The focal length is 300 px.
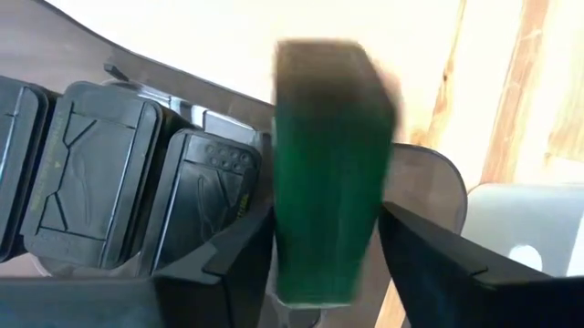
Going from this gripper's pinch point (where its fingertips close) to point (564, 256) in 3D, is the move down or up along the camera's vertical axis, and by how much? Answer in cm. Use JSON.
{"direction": "down", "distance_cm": 2.0}

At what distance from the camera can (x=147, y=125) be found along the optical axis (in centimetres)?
9.1

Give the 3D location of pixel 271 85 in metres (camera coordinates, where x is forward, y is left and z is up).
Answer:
(0.182, 0.014, 0.050)

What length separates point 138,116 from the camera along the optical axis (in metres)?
0.091

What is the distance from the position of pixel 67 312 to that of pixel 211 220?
0.192 feet

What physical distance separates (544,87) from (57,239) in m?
0.294

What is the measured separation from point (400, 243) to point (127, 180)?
8.4 centimetres

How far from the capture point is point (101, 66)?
16.6cm

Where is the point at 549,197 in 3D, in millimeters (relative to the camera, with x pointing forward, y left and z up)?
(149, -130, -15)

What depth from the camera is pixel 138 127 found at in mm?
91

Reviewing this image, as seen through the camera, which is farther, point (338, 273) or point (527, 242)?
point (527, 242)

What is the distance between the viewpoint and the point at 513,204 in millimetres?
165

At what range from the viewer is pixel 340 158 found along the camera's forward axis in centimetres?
8.5

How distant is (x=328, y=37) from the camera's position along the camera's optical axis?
0.187 m

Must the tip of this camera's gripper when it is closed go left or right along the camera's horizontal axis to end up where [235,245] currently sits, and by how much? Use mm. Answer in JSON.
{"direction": "left", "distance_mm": 24}

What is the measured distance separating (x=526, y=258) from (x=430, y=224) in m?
0.102

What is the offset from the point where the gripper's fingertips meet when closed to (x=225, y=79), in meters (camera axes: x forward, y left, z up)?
(0.068, 0.051, 0.072)

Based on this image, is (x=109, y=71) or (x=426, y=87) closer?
(x=109, y=71)

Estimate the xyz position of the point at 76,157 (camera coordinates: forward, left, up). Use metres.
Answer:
(0.088, 0.066, 0.003)

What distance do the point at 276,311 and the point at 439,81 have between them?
7.31 inches

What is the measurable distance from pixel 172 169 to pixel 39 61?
0.136 meters

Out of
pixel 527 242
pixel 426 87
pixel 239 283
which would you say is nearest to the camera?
pixel 239 283

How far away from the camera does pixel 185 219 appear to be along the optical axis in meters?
0.093

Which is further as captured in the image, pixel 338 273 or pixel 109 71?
pixel 109 71

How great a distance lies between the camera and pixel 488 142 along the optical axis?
0.681ft

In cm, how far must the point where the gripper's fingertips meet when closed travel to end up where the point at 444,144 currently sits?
13.6

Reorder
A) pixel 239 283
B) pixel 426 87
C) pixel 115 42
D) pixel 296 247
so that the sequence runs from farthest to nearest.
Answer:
pixel 426 87 → pixel 115 42 → pixel 296 247 → pixel 239 283
